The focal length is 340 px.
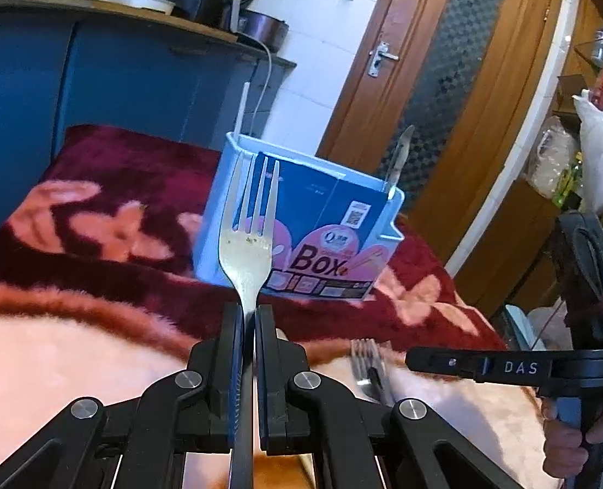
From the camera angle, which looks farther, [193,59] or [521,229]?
[521,229]

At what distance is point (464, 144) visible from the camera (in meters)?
1.438

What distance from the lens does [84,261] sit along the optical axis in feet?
0.744

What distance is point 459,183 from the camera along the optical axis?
1.517m

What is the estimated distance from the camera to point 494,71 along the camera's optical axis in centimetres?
125.2

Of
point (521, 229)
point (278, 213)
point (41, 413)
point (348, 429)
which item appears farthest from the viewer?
point (521, 229)

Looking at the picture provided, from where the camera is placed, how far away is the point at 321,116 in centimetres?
155.9

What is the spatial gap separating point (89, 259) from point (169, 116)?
2.330 ft

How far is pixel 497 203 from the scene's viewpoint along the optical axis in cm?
143.6

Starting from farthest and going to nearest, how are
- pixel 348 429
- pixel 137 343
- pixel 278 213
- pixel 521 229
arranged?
pixel 521 229
pixel 278 213
pixel 137 343
pixel 348 429

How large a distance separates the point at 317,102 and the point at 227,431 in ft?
5.381

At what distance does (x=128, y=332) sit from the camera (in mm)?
197

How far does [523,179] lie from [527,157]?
5.04 inches

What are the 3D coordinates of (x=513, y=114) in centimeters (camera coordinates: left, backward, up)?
(-105.2, -130.4, 59.4)

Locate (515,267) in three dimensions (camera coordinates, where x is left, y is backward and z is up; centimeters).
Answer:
(-88.5, -117.8, -10.6)

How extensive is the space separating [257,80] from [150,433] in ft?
4.470

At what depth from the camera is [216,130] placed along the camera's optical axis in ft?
3.741

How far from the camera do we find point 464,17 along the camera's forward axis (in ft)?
3.856

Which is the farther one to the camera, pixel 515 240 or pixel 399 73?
pixel 399 73

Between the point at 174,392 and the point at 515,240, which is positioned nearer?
the point at 174,392

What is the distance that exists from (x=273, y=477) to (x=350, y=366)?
0.390 ft

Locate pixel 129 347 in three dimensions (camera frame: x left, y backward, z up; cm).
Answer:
(10.8, -18.9, -6.8)

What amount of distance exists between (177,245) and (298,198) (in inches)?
5.18
